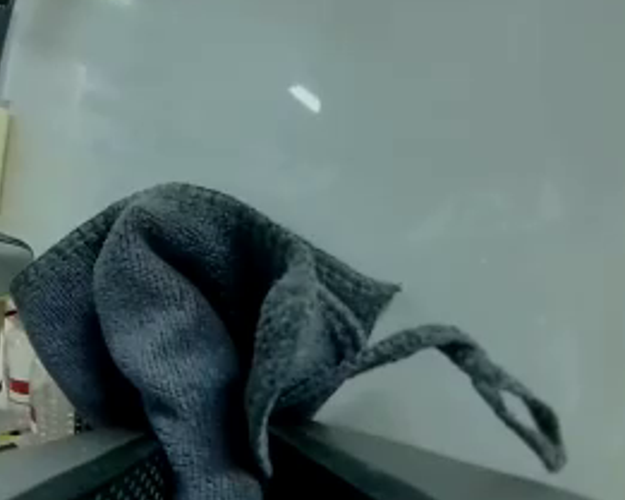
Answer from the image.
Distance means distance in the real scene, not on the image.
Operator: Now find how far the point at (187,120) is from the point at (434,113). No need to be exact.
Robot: 12 centimeters
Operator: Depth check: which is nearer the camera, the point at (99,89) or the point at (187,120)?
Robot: the point at (187,120)
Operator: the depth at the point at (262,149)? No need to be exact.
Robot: 16 centimeters
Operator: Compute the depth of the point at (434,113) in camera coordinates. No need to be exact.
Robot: 13 centimeters
